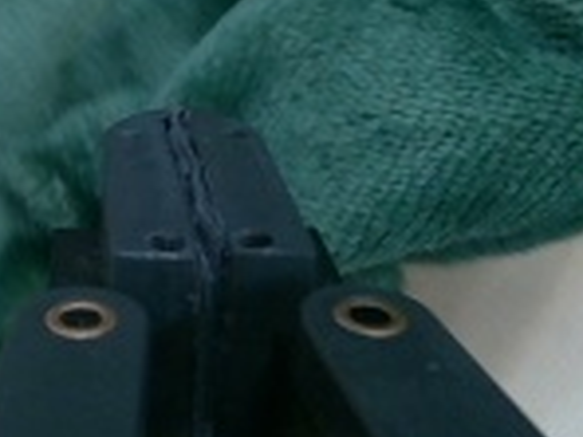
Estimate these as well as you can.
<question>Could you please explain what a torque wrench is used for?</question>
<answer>It is used to tighten bolts or nuts to a specific torque.</answer>
<question>Estimate the distance from the camera to the cloth located at 427,33. Give it in mm. A rough figure will do.</question>
<answer>132</answer>
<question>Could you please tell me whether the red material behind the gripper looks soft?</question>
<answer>It looks soft, but it's green, not red.</answer>
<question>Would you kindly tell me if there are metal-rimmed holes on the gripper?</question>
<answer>Yes, there are.</answer>
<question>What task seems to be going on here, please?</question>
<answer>The gripper seems to be handling or reaching for a piece of soft material.</answer>
